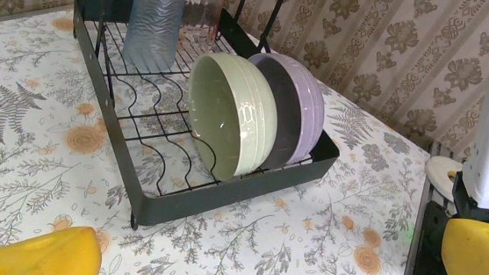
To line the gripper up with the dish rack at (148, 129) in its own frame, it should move 16.1 cm left and 15.5 cm down.
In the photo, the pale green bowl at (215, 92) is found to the left of the gripper.
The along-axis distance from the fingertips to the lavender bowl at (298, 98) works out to 29.3 cm.
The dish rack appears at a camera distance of 47.7 cm.
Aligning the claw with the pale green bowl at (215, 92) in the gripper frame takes 6.5 cm left and 10.0 cm down.
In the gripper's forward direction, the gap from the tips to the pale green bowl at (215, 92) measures 35.1 cm.
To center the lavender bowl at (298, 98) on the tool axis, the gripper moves 3.9 cm right and 8.4 cm down.
